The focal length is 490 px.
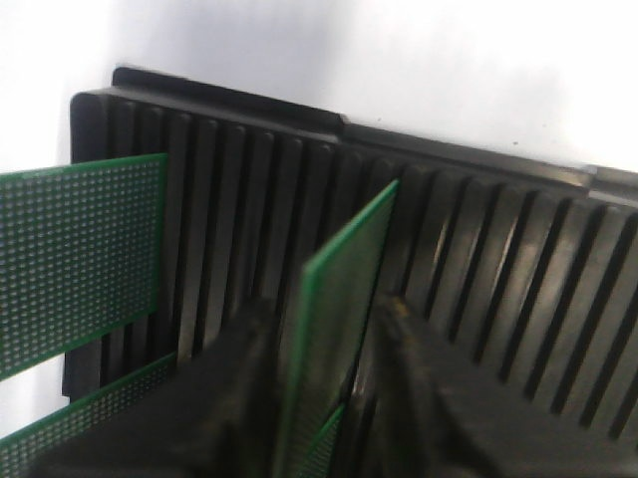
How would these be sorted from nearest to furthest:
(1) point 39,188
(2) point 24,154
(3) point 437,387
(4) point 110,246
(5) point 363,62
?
(3) point 437,387
(1) point 39,188
(4) point 110,246
(5) point 363,62
(2) point 24,154

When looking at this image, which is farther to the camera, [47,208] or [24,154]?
[24,154]

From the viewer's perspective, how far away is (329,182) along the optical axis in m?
0.157

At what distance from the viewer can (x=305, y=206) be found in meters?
0.159

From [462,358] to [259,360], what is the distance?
39mm

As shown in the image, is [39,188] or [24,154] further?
[24,154]

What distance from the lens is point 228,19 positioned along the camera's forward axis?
0.611ft

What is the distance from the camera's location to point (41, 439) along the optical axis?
148mm

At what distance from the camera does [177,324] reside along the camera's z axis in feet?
0.601

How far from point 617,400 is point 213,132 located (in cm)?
15.3

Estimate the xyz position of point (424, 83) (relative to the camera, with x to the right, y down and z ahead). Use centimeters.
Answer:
(3.8, -4.8, 17.6)

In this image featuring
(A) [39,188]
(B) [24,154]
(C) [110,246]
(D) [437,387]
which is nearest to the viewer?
(D) [437,387]

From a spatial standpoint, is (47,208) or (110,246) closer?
(47,208)

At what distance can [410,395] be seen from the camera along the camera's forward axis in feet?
0.278

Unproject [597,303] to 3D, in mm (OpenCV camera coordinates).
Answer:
(83, 26, 147)

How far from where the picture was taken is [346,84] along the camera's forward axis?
0.182 m

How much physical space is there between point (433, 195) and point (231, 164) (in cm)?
6.6

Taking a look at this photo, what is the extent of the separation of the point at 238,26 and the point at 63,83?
8.0 centimetres

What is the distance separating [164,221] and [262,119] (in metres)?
0.049

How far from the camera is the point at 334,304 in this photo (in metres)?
0.115

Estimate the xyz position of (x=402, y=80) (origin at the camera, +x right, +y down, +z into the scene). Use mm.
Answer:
(30, -50, 178)

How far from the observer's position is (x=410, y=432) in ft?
0.270

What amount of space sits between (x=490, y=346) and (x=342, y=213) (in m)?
0.064
